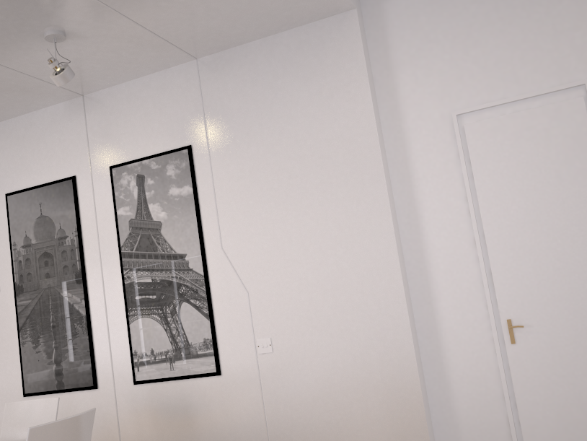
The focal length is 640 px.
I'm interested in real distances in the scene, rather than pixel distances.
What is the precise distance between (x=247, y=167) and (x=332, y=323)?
1322 millimetres

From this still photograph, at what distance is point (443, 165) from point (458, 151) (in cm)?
15

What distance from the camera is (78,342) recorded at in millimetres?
5253

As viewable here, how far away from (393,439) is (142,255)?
2.36 meters

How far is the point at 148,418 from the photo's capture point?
4.97m

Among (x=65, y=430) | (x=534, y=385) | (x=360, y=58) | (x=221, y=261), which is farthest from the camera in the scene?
(x=221, y=261)

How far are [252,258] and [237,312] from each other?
419 millimetres

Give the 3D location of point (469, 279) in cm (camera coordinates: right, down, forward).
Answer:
(118, 40, 431)

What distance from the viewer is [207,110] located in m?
4.97

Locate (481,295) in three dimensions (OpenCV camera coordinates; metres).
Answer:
(1.25, 0.50, 4.28)

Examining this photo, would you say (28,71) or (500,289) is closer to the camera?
(500,289)

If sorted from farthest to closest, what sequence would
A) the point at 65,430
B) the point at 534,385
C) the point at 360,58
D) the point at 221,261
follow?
the point at 221,261 → the point at 360,58 → the point at 534,385 → the point at 65,430

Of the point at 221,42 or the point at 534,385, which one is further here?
the point at 221,42

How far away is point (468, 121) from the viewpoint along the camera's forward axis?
439 centimetres

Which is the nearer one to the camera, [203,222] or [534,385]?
[534,385]

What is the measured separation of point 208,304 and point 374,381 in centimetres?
137

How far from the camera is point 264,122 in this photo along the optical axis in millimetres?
4779

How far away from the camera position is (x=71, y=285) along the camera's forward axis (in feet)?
17.5

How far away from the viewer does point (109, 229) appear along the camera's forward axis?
5.24m

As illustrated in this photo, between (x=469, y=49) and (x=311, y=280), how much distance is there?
6.36 feet

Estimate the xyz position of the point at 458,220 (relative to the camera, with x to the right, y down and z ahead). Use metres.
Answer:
(1.12, 0.00, 4.37)

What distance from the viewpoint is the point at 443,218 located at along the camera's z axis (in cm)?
440

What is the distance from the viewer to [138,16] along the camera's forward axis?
13.8ft
